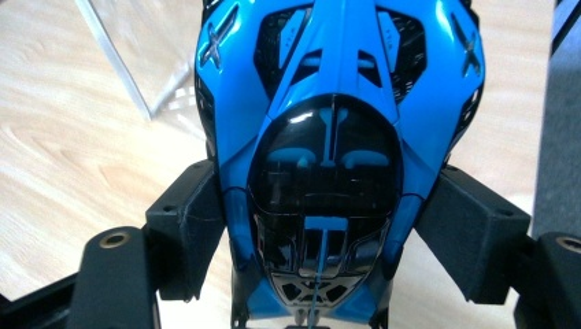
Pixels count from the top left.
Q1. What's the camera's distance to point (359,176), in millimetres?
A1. 72 mm

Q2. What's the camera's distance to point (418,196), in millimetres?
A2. 81 mm

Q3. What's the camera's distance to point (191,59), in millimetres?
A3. 370 mm

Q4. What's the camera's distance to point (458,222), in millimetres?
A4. 76 mm

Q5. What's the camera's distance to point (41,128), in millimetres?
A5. 341 mm

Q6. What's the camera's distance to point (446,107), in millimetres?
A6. 68 mm

